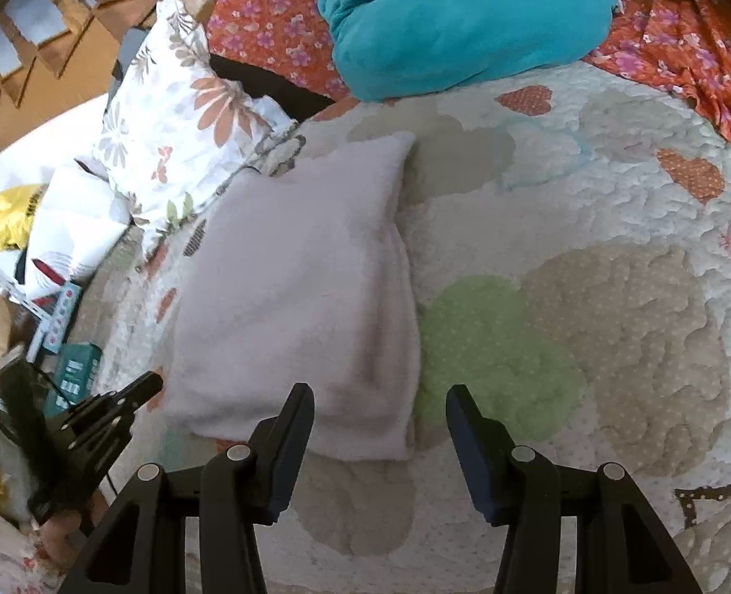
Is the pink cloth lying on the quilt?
Yes, it is.
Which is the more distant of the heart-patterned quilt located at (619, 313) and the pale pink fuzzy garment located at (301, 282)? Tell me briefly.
The pale pink fuzzy garment sits farther back.
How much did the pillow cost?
Can't tell from the photo.
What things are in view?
A folded pale pink cloth, a patterned quilt, a white floral pillow, a teal cloth item, red floral fabric, some clutter at the left, and black grippers.
